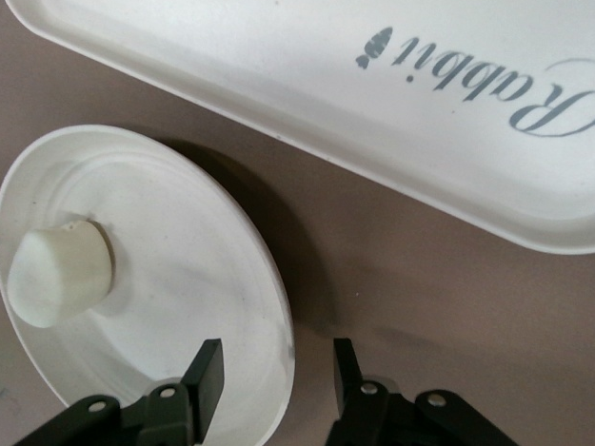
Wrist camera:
Input: how far past the surface at [177, 223] is the surface at [93, 354], depth-wise
Output: Around 0.051 metres
Input: how far past the surface at [267, 272] is the surface at [141, 311], depth-wise
Output: Around 0.051 metres
Input: Along the viewing direction, how far away is the surface at [167, 189]?
Output: Around 0.187 metres
Input: Work out how far the surface at [109, 77] is from the camera's viewpoint.
Output: Around 0.193 metres
Input: Where along the depth axis is the surface at [108, 8], counting from the camera?
Output: Around 0.180 metres
